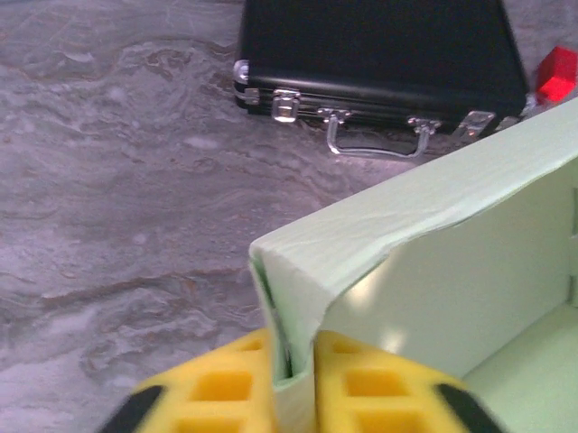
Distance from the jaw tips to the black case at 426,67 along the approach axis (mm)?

312

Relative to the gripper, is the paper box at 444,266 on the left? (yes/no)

no

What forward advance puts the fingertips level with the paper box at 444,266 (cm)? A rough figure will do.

4

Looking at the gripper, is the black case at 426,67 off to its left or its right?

right

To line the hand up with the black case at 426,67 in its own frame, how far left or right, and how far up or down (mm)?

127 right, 56 up

